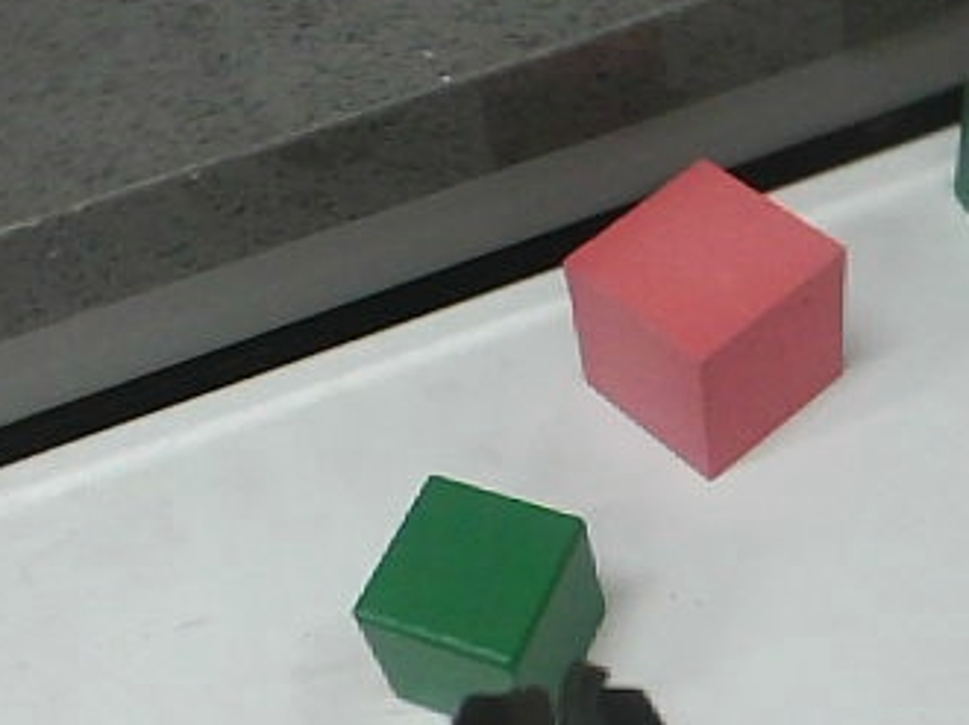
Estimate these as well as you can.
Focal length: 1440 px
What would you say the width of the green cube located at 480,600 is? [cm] about 6.3 centimetres
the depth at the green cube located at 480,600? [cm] about 37.5 centimetres
